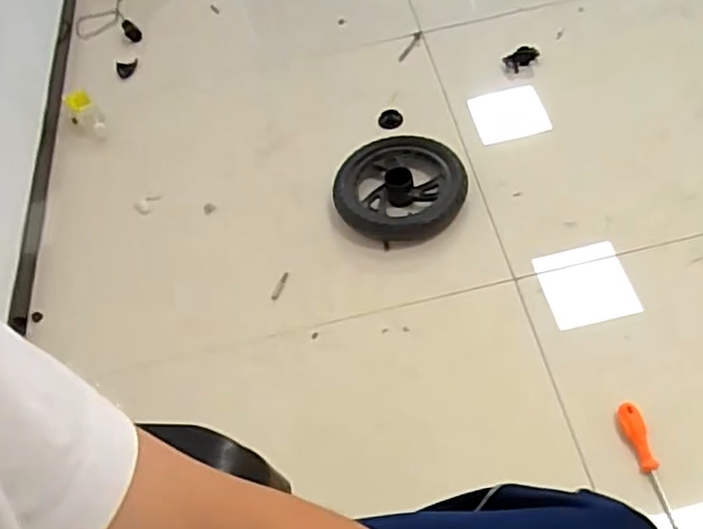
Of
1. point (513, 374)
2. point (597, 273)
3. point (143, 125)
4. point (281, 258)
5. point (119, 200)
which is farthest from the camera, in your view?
point (143, 125)

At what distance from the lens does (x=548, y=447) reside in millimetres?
988

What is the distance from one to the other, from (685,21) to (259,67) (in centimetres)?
108.9

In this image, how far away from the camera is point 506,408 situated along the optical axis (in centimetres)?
103.8

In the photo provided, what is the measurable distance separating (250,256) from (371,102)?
1.670 feet

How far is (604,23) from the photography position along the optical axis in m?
1.689

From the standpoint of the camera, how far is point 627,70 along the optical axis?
5.417 ft

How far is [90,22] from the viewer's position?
186.5cm

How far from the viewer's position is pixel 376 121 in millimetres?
1551

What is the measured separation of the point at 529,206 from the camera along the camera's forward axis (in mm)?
1352

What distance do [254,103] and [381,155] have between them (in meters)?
0.453

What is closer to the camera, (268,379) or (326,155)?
(268,379)

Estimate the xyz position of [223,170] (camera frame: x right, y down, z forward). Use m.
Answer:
(-0.279, -0.207, 1.541)

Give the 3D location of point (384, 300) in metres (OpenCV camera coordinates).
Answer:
(0.064, 0.068, 1.244)

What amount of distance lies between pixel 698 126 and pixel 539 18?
50.4 cm

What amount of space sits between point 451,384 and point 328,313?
0.276 meters

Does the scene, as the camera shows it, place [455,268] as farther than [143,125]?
No

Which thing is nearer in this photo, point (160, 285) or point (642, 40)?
point (160, 285)

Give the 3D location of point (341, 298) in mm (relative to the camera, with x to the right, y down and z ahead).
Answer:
(-15, 66, 1265)

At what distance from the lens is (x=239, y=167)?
154.3 cm

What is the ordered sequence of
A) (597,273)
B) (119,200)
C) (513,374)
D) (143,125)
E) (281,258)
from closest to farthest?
(513,374) < (597,273) < (281,258) < (119,200) < (143,125)

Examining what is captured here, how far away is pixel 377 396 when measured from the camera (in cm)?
112.0

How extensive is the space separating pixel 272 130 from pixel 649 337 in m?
0.979
